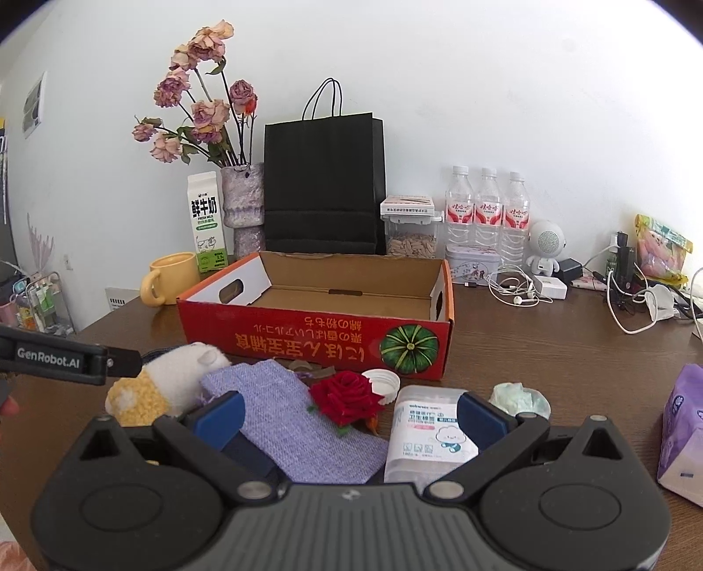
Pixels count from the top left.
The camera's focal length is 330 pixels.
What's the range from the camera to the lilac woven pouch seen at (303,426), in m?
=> Roughly 0.237 meters
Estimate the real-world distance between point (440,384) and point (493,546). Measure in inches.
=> Roughly 11.8 inches
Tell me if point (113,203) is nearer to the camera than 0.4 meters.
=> No
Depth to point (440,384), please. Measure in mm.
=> Roughly 328 millimeters
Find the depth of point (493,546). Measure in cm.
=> Roughly 4.0 centimeters
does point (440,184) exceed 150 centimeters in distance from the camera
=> No
